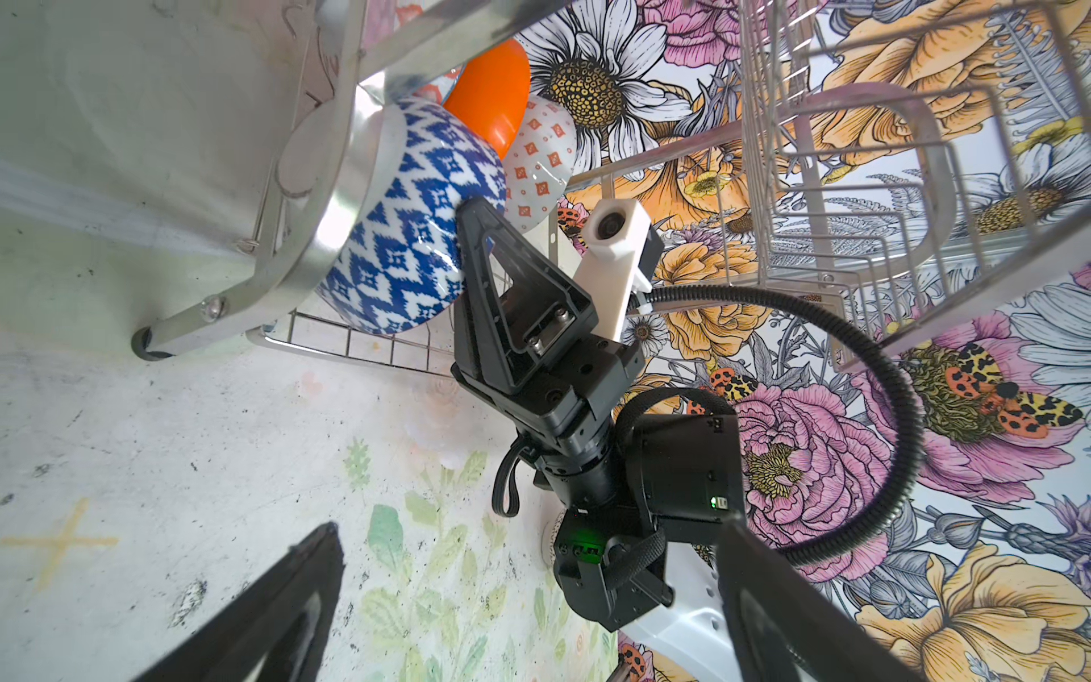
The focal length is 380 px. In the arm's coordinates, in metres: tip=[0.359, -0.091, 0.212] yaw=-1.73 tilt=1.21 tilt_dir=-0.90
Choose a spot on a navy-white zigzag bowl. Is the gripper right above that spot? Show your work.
Navy-white zigzag bowl: at (407, 236)
Where the gripper would land: (165, 504)
Offset right in the picture ≈ 0.006 m
Offset up in the picture ≈ 0.101 m
Picture right, in the arm's axes = (cos(yaw), sin(yaw)) = (cos(-1.73), sin(-1.73)) = (-0.159, -0.987)
Picture up, in the arm's axes = (-sin(yaw), cos(yaw)) = (0.987, -0.159)
Move = offset right × picture right + offset up × picture up = 0.006 × (-0.159, -0.987) + 0.101 × (0.987, -0.159) = (0.099, -0.022) m
Target = tip + move = (0.359, -0.091) + (0.099, -0.022) = (0.458, -0.113) m
Distance to move = √(0.099² + (-0.022)²) = 0.101 m
Lined up (within 0.02 m)? 0.101 ≥ 0.02, so no
